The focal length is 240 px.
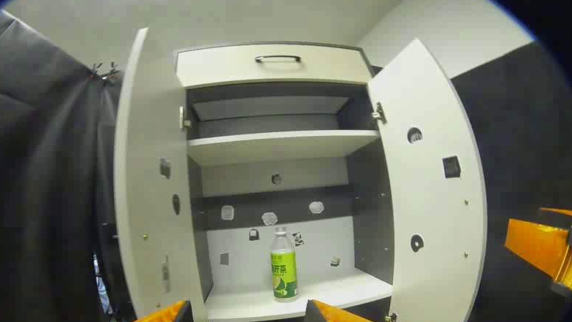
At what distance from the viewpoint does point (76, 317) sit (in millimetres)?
333

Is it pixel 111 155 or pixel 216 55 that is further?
pixel 111 155

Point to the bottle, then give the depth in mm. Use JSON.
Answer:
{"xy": [284, 266], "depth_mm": 496}

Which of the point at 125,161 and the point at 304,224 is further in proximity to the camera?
the point at 304,224

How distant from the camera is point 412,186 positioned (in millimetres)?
456

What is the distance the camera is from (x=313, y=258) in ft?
2.382

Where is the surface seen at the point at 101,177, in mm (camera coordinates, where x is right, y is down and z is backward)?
(-687, 39, -678)

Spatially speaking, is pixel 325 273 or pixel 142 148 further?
pixel 325 273

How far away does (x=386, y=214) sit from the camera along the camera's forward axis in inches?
22.22

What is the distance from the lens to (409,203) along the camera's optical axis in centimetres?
46.4

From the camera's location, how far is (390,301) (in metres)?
0.465

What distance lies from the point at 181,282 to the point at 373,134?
0.573 m

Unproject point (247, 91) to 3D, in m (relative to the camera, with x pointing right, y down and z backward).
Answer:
(-0.095, -0.212, -0.592)

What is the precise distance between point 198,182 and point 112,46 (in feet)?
6.563

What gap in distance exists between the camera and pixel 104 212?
2.122 feet

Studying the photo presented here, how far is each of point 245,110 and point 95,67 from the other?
0.752m

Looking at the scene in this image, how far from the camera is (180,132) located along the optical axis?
17.48 inches

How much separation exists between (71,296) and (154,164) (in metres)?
0.665
